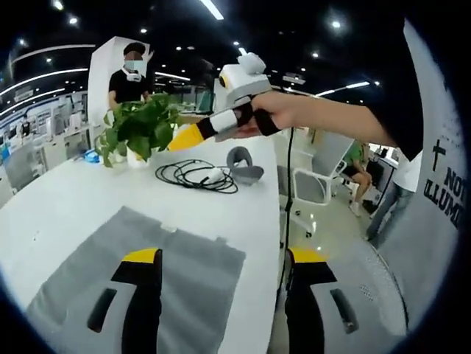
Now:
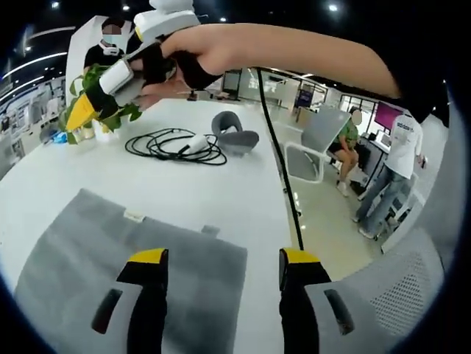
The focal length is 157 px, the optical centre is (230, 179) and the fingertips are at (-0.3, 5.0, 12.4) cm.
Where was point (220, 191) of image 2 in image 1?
[231, 213]
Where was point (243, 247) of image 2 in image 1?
[243, 251]
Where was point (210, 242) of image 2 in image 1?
[221, 247]
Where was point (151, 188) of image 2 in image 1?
[180, 209]
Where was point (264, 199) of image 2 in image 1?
[264, 219]
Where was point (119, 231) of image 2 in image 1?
[157, 238]
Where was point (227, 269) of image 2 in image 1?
[231, 265]
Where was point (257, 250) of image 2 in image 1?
[254, 253]
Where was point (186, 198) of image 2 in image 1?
[206, 218]
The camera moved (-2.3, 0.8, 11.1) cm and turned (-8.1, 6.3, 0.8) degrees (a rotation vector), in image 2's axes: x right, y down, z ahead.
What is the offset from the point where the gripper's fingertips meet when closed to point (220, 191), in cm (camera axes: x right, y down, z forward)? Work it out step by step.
In image 1: (231, 213)
Lens distortion: small
With the camera's turn undone = (231, 213) rotated by (8.1, -6.3, -0.8) degrees = (214, 191)
Disparity in x = 214 - 220 = -6 px, too small to triangulate
Depth ≈ 30.3 cm
Right of the camera = (x - centre x) × depth / focal length = (220 - 230) × 30.3 / 157 = -1.9 cm
Down from the camera = (y - centre y) × depth / focal length = (191 - 179) × 30.3 / 157 = 2.3 cm
From the fingertips = (right, down, depth) - fingertips = (-1.9, 2.3, 30.3) - (-0.3, 5.0, 12.4) = (-1.6, -2.7, 17.9) cm
Is that point where the fingertips would close? no
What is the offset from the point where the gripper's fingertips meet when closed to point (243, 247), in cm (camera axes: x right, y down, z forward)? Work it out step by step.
In image 1: (243, 251)
Lens distortion: too large to triangulate
Depth ≈ 20.8 cm
Right of the camera ≈ 1.9 cm
Down from the camera ≈ 9.6 cm
From the fingertips = (right, down, depth) - fingertips = (1.9, 9.6, 20.8) - (-0.3, 5.0, 12.4) = (2.2, 4.6, 8.4) cm
Is that point where the fingertips would close? no
